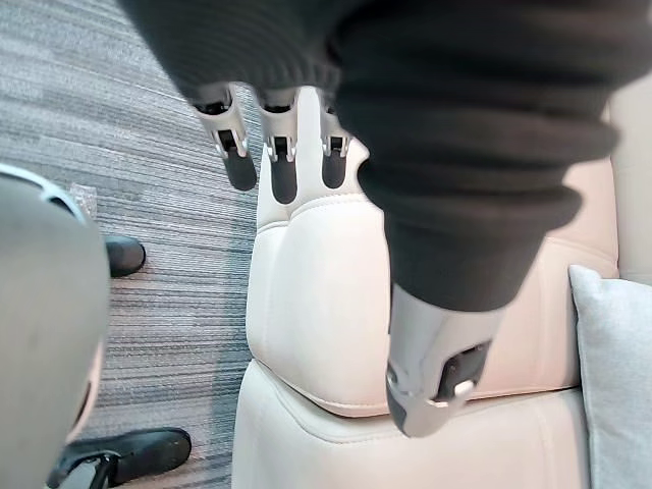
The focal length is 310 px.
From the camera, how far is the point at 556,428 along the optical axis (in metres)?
0.385

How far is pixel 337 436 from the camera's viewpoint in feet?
0.995

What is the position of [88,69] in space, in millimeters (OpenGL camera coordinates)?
(-435, 326, -546)

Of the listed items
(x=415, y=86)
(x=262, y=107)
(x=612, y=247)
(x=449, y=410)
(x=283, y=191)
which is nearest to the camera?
(x=415, y=86)

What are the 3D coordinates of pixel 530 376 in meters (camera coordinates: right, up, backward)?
(0.238, -0.148, -0.370)

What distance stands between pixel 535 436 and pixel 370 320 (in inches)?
10.64

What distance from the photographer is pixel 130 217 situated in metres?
0.547

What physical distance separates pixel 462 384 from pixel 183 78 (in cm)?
9.9

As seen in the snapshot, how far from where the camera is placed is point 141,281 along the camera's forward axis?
1.795 ft

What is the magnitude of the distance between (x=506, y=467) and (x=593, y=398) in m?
0.189

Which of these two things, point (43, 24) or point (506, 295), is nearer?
point (506, 295)

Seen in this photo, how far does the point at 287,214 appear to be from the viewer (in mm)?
434

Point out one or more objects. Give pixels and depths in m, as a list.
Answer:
- grey cushion (618,368): 0.406 m

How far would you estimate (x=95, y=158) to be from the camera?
53.1 cm

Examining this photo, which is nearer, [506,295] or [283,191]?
[506,295]

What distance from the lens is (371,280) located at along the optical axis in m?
0.289

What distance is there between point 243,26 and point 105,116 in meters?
0.659

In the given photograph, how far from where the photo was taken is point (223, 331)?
1.981 ft
